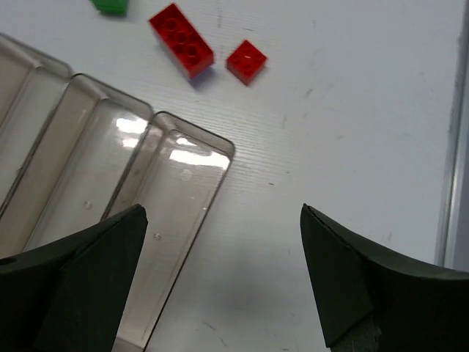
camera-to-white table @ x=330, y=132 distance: 0.314 metres.
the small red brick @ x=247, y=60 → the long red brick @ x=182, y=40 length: 0.068 metres.
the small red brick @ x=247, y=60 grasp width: 0.033 metres.
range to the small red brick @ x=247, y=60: 0.295 metres.
